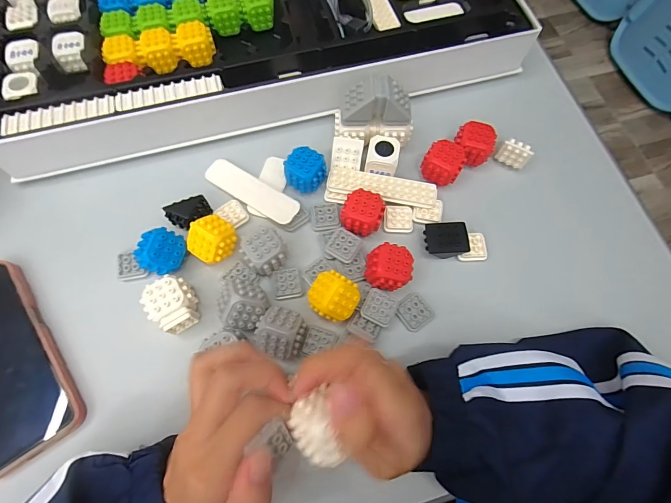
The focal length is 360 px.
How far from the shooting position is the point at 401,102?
0.33m

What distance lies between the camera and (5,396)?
28.5cm

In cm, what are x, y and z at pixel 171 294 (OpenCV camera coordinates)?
(-13.4, 3.5, 29.2)

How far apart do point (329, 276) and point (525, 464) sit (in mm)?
187

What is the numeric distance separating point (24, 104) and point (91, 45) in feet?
0.30

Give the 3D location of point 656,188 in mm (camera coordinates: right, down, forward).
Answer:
(975, -192, 1128)

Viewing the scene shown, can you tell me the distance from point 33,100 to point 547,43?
1.51 meters

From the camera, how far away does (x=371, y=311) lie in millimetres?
308

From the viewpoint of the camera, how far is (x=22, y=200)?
13.94 inches

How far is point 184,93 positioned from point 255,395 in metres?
0.29

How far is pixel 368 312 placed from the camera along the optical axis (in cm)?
30.8

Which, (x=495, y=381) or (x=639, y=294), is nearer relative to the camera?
(x=495, y=381)

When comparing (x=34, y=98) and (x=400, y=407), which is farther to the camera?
(x=34, y=98)

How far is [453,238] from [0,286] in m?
0.40

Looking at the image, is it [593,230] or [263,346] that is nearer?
[263,346]

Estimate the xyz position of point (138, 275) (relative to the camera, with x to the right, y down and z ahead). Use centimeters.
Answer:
(-17.9, 2.2, 32.7)

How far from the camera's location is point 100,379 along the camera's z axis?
30.0cm

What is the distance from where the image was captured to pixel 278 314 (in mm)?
290

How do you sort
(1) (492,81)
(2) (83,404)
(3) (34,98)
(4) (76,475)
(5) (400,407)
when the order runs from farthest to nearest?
1. (1) (492,81)
2. (3) (34,98)
3. (2) (83,404)
4. (4) (76,475)
5. (5) (400,407)

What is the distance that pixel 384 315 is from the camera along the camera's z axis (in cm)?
30.8

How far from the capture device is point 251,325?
0.29 m

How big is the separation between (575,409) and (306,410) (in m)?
0.19

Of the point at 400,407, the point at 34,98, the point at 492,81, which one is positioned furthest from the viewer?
the point at 492,81
